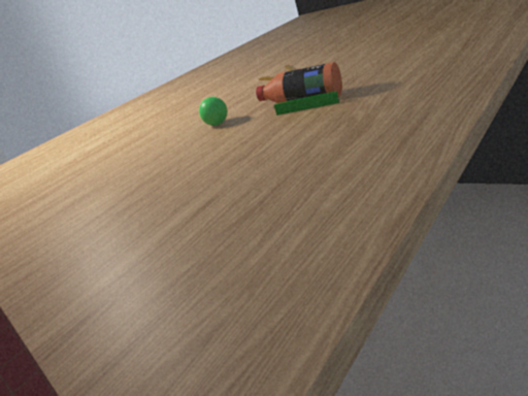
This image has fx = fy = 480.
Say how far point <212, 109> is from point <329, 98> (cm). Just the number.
22.2
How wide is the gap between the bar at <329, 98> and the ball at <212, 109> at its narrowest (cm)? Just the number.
10.1
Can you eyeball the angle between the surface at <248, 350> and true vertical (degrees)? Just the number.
90
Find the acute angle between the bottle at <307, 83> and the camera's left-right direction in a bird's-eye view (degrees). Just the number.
22
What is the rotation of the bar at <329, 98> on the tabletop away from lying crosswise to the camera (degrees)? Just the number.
16
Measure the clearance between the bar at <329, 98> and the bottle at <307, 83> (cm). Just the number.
0.7
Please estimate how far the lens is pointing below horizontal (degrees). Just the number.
25
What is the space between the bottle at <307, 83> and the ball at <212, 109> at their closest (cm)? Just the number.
6.1
